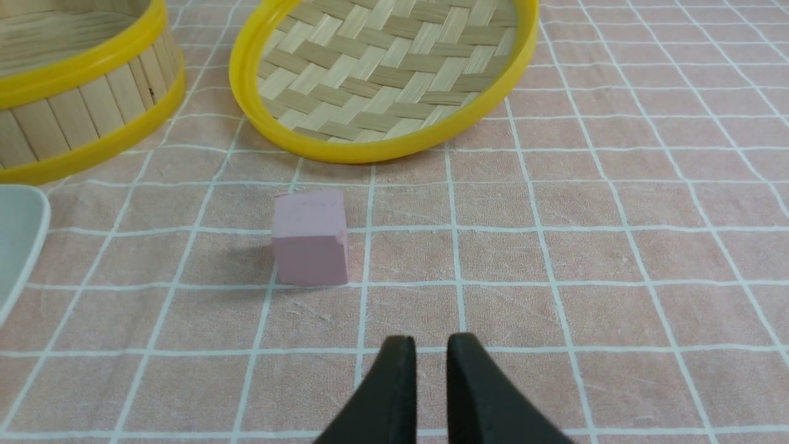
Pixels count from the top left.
For the pink cube at x=310, y=226, the width is 34 millimetres.
